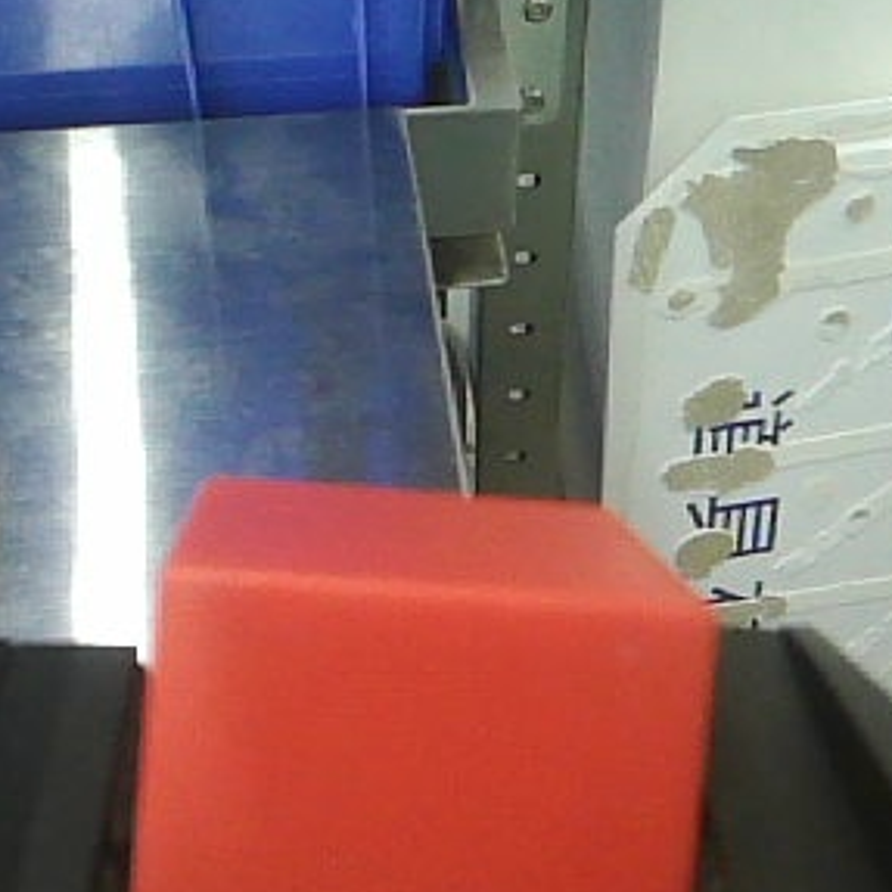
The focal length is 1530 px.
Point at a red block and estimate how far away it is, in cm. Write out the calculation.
Location: (430, 700)
Endpoints: (142, 790), (694, 834)
Span in the image = sqrt((694 - 142)**2 + (834 - 790)**2) = 554 px
True span ~ 3.2 cm
Distance = focal length * true span / span in the image = 1530 * 3.2 / 554 = 8.8 cm
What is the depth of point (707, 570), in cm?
107.8
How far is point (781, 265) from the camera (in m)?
0.919
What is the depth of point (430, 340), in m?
0.476
